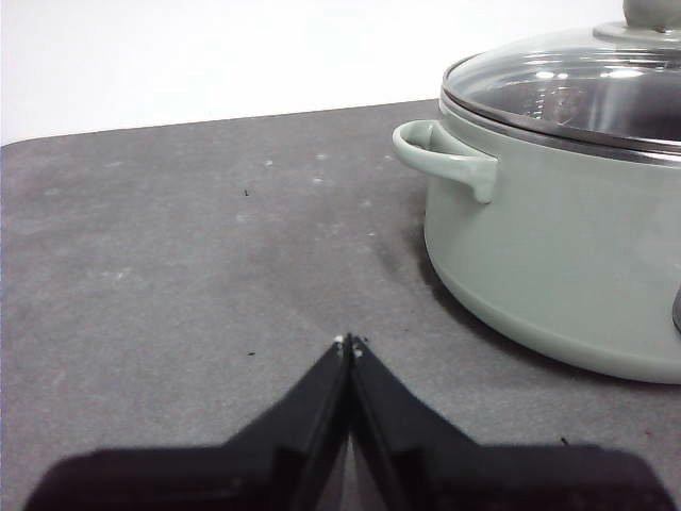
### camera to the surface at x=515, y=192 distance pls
23.6 cm

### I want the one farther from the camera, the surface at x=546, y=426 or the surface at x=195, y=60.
The surface at x=195, y=60

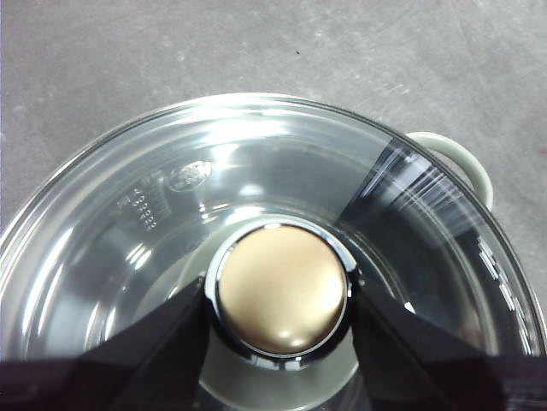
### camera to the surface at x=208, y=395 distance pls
12.4 cm

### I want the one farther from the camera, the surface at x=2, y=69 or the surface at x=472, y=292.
The surface at x=2, y=69

